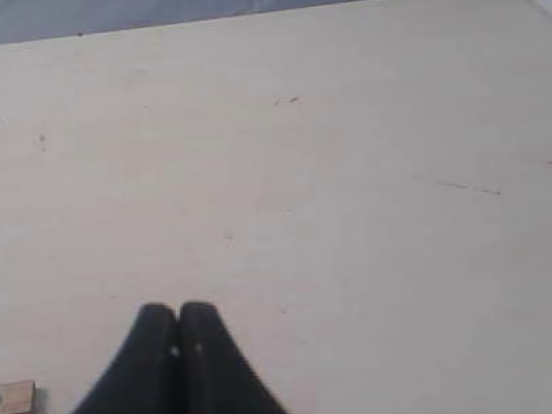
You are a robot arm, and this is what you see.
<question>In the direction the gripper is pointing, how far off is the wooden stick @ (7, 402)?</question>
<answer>16.6 cm.</answer>
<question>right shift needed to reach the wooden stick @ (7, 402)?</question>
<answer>No.</answer>
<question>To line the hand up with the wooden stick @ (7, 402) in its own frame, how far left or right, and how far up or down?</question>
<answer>Left 8.1 cm / down 14.3 cm.</answer>
